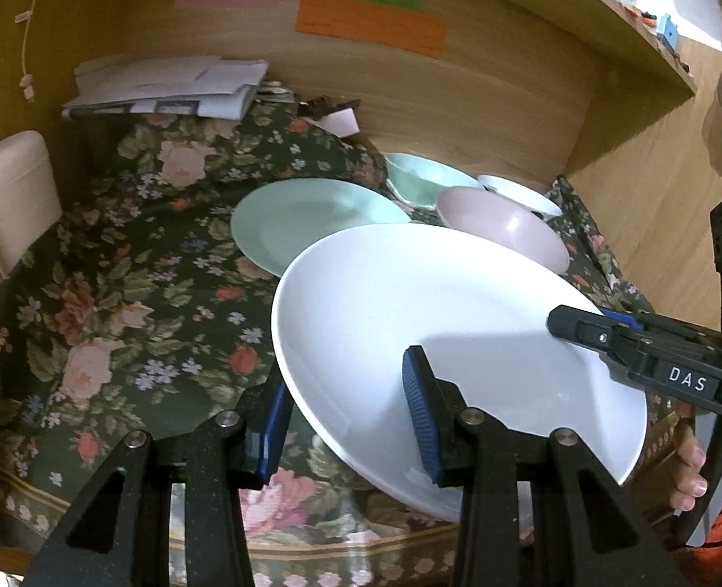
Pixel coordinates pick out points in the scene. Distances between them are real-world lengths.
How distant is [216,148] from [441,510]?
336 millimetres

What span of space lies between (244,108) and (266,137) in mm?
54

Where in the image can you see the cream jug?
(13,200)

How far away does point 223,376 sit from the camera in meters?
0.180

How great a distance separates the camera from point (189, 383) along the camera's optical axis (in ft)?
0.557

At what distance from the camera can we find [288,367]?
102 mm

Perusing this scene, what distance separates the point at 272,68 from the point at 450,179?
0.311 m

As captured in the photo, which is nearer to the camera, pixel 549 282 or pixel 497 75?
pixel 549 282

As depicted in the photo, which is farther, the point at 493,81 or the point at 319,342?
the point at 493,81

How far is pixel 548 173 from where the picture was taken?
51.1 cm

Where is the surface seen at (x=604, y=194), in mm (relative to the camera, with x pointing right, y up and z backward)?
(420, 161, -409)

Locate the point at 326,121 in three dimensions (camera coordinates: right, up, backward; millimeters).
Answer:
(-40, 206, -343)

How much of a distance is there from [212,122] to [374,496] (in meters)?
0.338

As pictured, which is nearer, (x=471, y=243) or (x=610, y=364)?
(x=610, y=364)

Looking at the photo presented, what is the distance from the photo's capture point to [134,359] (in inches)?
6.61

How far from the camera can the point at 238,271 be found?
0.256m

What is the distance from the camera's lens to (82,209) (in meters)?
0.213

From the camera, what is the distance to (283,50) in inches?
12.84
